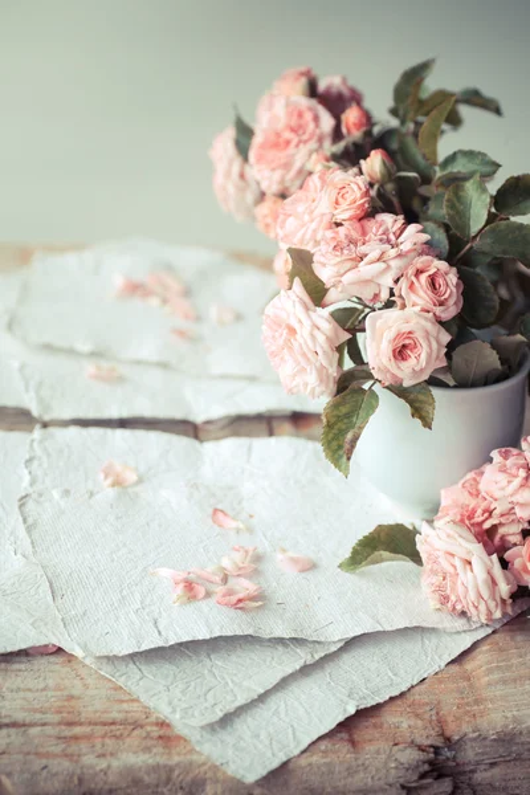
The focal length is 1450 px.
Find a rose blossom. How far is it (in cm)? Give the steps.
Pixel: (302, 343)
Edges: (285, 290), (319, 396)
Size in the image = sqrt((319 - 285)**2 + (396 - 290)**2) = 111 px
Real size ~ 4.7 cm
Distance from the camera = focal length * real size / size in the image = 1450 * 4.7 / 111 = 61.4 cm
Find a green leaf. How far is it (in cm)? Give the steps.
Pixel: (346, 424)
Edges: (331, 463), (359, 387)
Size in the image = sqrt((359 - 331)**2 + (463 - 387)**2) = 81 px
Real size ~ 3.4 cm
Distance from the camera = focal length * real size / size in the image = 1450 * 3.4 / 81 = 60.9 cm
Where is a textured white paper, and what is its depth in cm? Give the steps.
Pixel: (184, 535)
Edges: (21, 512), (467, 623)
Size in the image = sqrt((467 - 21)**2 + (623 - 512)**2) = 460 px
Real size ~ 21.4 cm
Distance from the camera = focal length * real size / size in the image = 1450 * 21.4 / 460 = 67.5 cm
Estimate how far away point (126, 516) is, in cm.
68.3
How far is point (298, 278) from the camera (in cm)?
61.8
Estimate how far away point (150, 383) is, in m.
0.81
